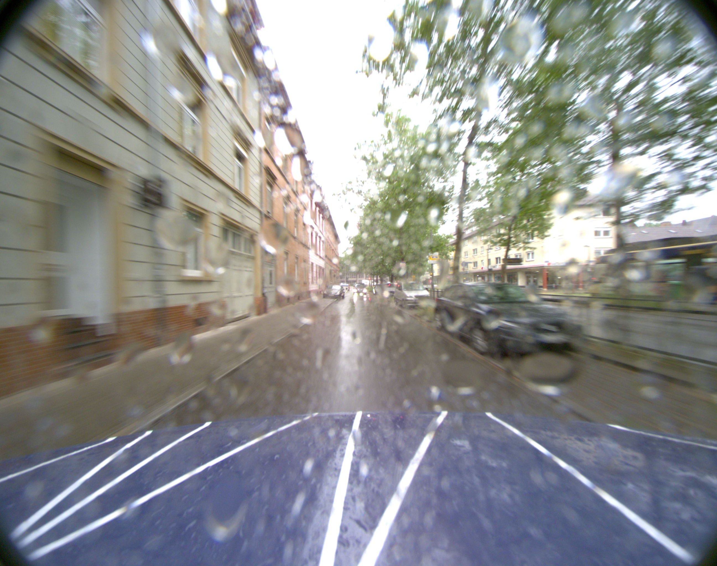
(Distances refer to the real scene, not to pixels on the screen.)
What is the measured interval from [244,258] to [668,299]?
17146mm

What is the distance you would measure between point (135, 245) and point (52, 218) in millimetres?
1096

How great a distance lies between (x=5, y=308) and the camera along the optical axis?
317cm

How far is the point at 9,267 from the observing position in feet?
10.6

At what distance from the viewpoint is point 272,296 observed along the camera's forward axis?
13.9m

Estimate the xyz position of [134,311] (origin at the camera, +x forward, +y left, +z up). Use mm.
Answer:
(4987, 4466, -509)

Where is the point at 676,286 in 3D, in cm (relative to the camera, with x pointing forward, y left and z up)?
(987, -1241, -3)

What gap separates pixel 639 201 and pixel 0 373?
2107 cm

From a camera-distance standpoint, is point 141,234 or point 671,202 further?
point 671,202

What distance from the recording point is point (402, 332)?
8.42 metres

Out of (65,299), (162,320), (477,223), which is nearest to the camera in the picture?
(65,299)

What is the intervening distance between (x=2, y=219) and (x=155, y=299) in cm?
252

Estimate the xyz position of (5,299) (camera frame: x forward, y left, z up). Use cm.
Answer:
(316, 446, -18)

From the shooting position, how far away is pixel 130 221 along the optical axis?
16.2 feet

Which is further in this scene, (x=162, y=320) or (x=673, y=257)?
(x=673, y=257)

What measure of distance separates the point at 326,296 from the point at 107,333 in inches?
818

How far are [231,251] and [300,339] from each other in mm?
4569

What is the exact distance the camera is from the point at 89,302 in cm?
461

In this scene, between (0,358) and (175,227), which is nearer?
(0,358)

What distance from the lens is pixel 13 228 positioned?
10.7 ft

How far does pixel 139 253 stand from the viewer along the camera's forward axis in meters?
5.13

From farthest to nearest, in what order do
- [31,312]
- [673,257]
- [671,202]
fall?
1. [673,257]
2. [671,202]
3. [31,312]

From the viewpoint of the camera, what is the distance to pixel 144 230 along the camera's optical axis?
207 inches
